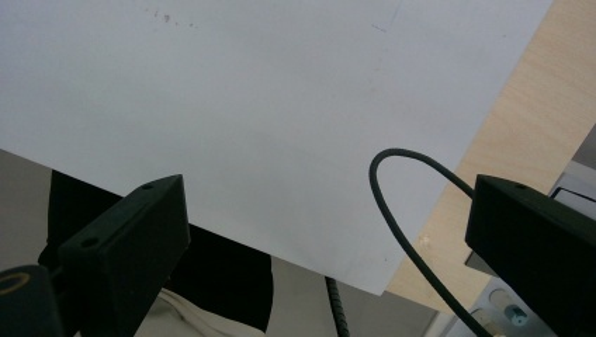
1. Tell me the distance from the viewpoint to the sheet at pixel <246, 106>.
~30 cm
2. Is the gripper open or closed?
The gripper is open.
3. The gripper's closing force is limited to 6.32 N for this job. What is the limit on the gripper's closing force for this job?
The closing force is limited to 6.32 N.
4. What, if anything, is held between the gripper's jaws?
Nothing is held between the gripper's jaws.
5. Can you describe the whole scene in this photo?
The camera looks past two dark gripper jaws at a large white sheet lying on a surface with a light wood-coloured edge. A dark cable loops over the right side of the sheet, and dark shapes and part of some equipment can be seen near the bottom of the photo.
